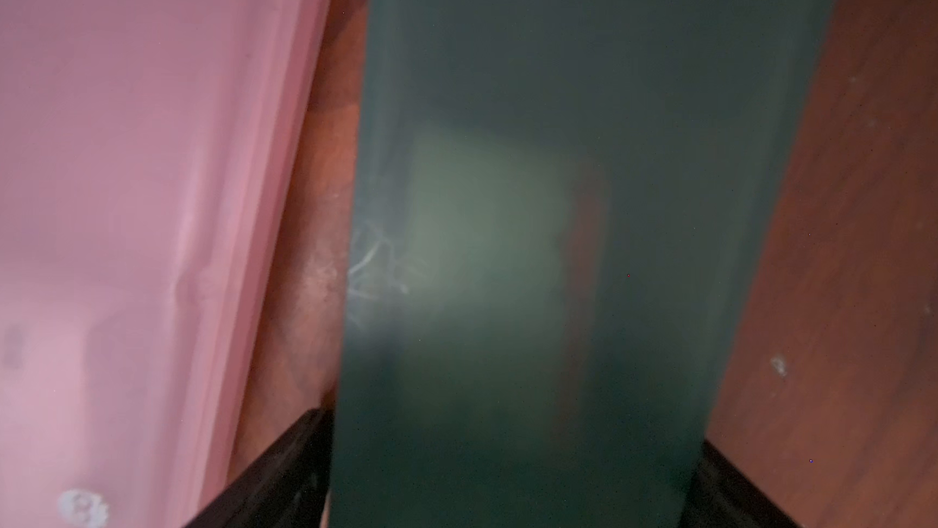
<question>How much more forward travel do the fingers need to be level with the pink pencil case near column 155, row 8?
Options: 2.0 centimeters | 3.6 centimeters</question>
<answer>2.0 centimeters</answer>
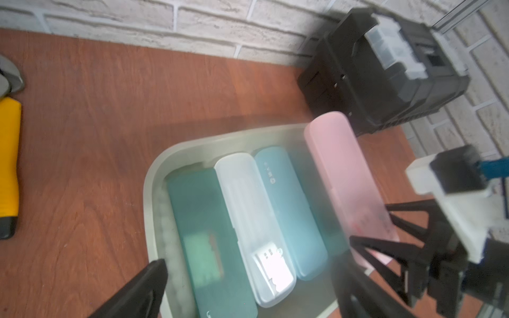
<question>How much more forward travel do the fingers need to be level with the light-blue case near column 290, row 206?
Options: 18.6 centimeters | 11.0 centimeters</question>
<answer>18.6 centimeters</answer>
